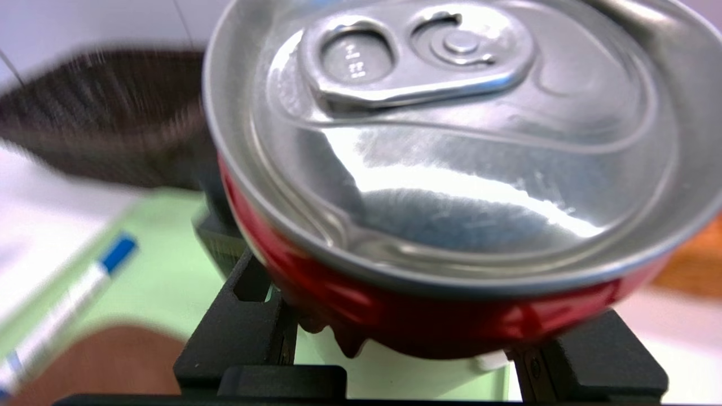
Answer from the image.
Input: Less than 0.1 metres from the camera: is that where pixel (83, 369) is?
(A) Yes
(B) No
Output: (B)
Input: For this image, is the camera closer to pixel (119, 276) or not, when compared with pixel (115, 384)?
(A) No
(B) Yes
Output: (A)
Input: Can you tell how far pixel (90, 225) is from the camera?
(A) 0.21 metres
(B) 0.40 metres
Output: (B)
